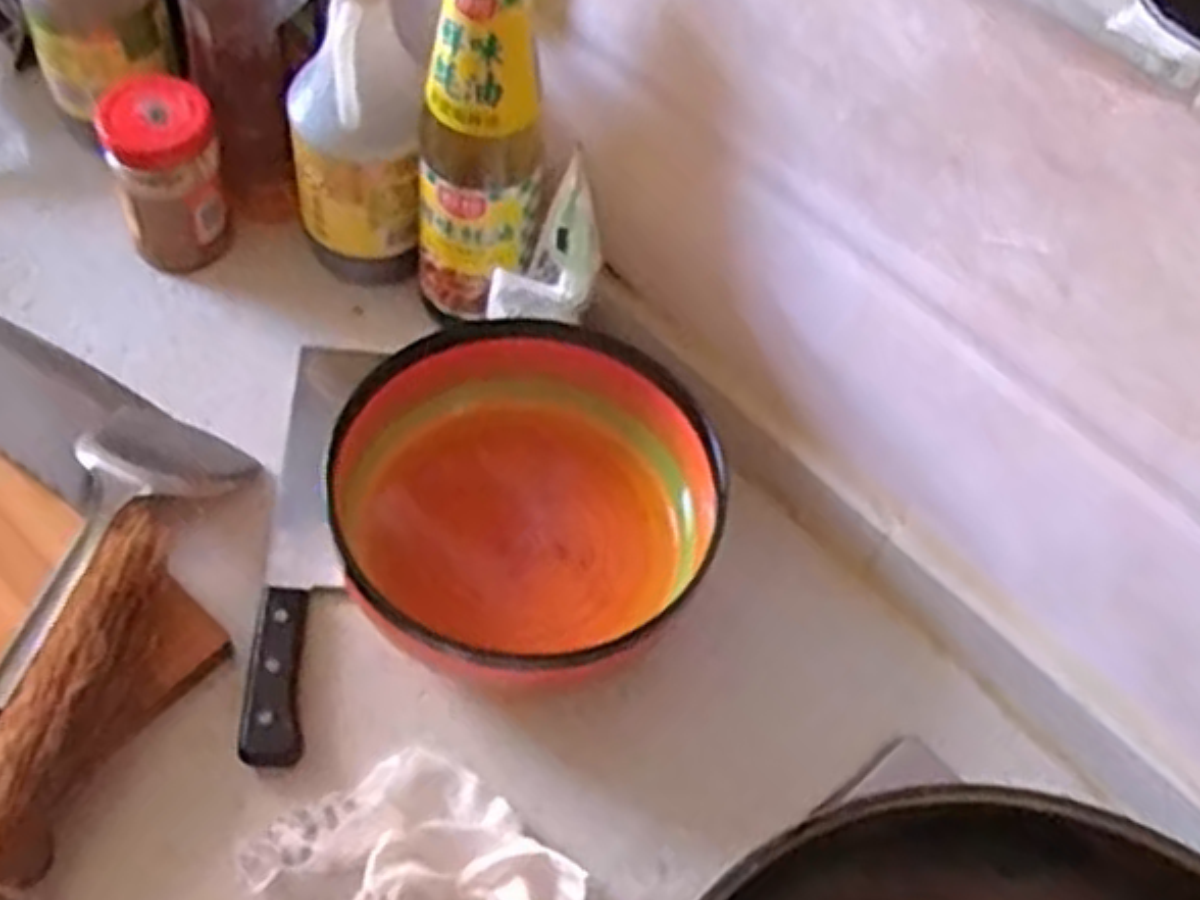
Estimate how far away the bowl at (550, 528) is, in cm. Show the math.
Edge pixels: (325, 505), (727, 505)
Actual size ≈ 21.6 cm
Size in the image = 727 - 325 = 402 px
Focal length ≈ 1240 px
Depth = focal length * actual size / size in the image = 1240 * 21.6 / 402 = 66.6 cm
